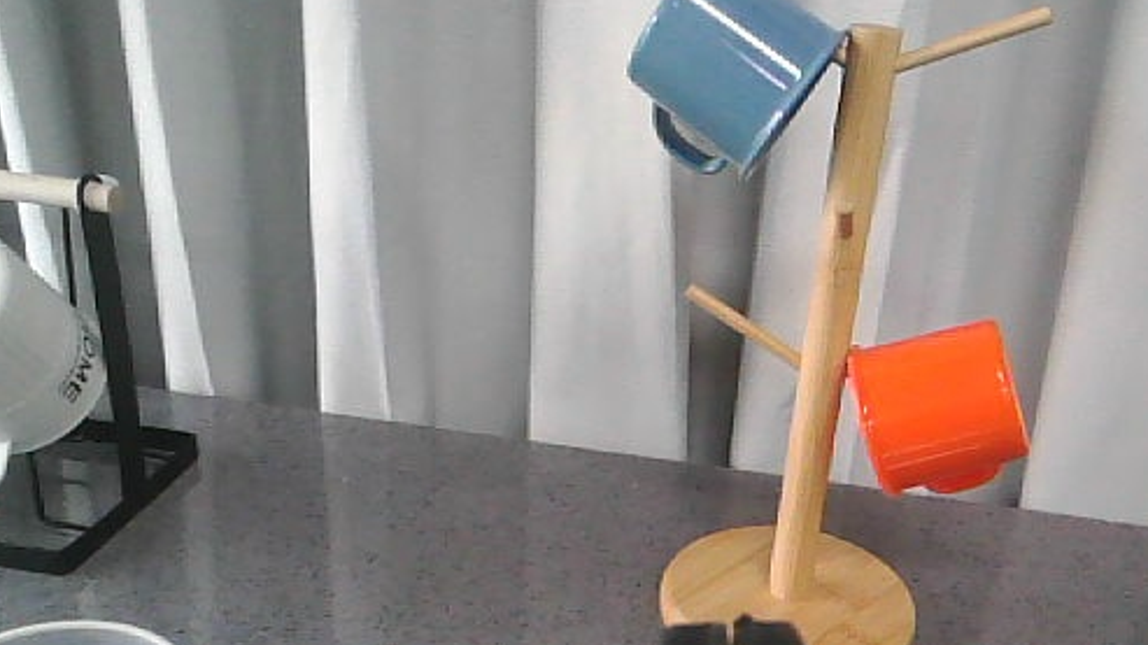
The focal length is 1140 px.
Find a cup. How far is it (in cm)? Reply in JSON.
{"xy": [730, 54], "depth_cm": 44.9}
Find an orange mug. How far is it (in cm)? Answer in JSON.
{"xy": [937, 399], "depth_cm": 50.1}
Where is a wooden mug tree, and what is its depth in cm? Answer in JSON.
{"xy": [788, 571], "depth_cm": 57.3}
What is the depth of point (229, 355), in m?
0.740
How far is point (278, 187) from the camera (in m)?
0.712
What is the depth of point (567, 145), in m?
0.651
